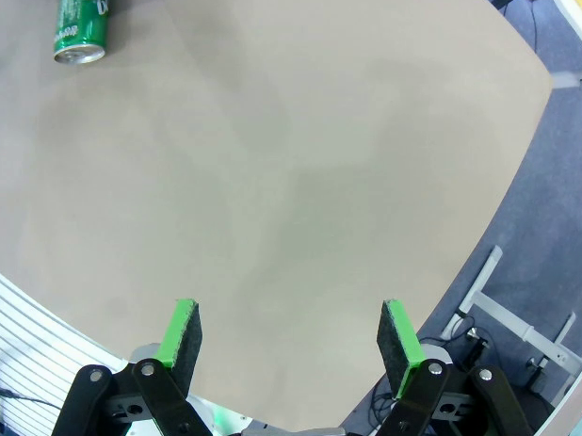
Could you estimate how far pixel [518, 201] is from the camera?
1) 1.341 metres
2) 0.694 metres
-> 1)
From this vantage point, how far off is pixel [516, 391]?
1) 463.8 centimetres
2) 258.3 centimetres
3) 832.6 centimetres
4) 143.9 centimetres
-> 4)
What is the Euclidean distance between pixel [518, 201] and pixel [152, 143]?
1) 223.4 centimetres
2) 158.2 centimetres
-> 2)
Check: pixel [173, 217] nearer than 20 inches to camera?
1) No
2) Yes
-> 2)
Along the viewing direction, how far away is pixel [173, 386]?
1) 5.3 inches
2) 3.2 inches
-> 2)
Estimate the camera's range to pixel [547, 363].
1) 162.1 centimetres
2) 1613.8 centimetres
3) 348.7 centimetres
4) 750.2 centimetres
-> 1)
